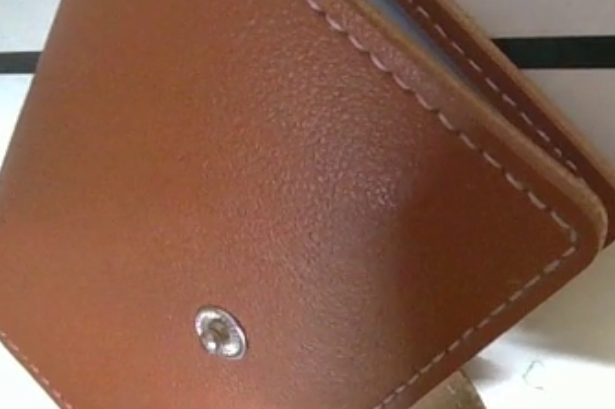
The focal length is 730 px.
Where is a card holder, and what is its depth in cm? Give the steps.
Position in the image: (286, 190)
Edges: (63, 1), (429, 387)
Apparent span = √((429 - 63)² + (387 - 1)²) = 532 px
Real span ≈ 6.6 cm
Depth = focal length · real span / apparent span = 730 · 6.6 / 532 = 9.1 cm
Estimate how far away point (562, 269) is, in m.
0.08
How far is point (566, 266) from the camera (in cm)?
7.6
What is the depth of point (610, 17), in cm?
8.4
